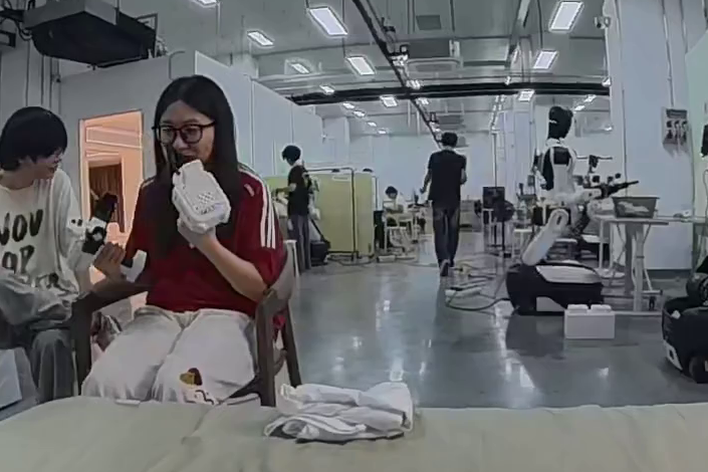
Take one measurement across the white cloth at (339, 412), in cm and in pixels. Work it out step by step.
Actual size ≈ 22.5 cm
Endpoints: (278, 414), (414, 411)
Apparent size = √((414 - 278)² + (414 - 411)²) = 136 px
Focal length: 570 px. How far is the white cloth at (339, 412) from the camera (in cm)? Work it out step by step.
Depth = focal length · actual size / apparent size = 570 · 22.5 / 136 = 94.3 cm
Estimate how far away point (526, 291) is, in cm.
406.2
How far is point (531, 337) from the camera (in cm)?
349.5
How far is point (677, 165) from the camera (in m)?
5.368
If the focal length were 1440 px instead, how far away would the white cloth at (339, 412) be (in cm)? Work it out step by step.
Depth = focal length · actual size / apparent size = 1440 · 22.5 / 136 = 238.2 cm
